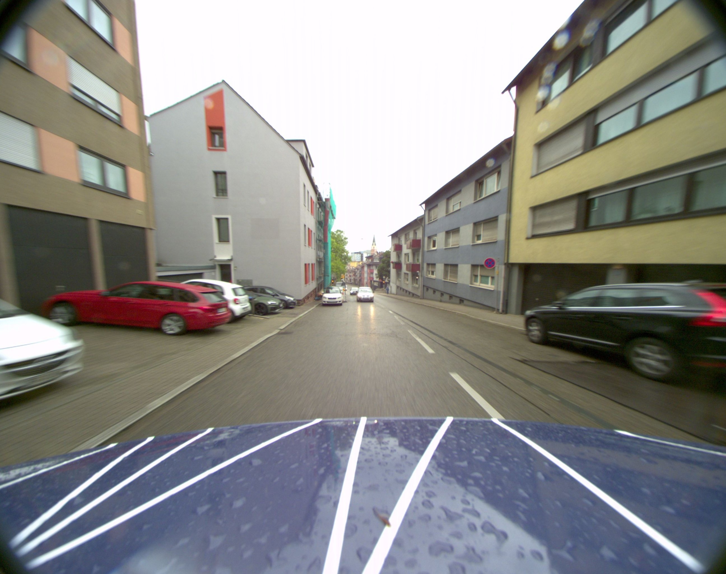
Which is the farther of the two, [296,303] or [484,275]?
[296,303]

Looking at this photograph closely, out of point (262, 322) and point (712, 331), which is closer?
point (712, 331)

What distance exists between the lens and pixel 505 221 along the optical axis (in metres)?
13.7

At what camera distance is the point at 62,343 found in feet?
12.7

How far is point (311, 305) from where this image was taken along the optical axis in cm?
2138

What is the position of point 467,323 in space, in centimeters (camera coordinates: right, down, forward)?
(460, 149, 1134)

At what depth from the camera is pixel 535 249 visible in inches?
447

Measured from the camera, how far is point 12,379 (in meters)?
3.10

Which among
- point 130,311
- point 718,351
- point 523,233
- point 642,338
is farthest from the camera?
point 523,233

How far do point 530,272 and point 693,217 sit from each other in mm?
6241

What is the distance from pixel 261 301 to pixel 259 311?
0.53 meters

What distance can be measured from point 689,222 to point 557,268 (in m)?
4.72

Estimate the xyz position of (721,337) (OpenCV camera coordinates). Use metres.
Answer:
(4.99, 0.66, 3.56)

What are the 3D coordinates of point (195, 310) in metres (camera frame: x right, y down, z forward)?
(-4.85, 0.61, 7.34)

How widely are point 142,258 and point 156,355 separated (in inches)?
290

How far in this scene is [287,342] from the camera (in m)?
7.85

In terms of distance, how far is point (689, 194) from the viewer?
6444 millimetres

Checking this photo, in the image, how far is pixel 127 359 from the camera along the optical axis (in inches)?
220

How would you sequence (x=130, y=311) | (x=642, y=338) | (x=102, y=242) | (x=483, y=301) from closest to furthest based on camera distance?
(x=642, y=338) < (x=130, y=311) < (x=102, y=242) < (x=483, y=301)

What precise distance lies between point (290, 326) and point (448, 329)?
254 inches

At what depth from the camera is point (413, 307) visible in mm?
18700

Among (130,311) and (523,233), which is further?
(523,233)

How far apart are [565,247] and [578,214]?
48.9 inches
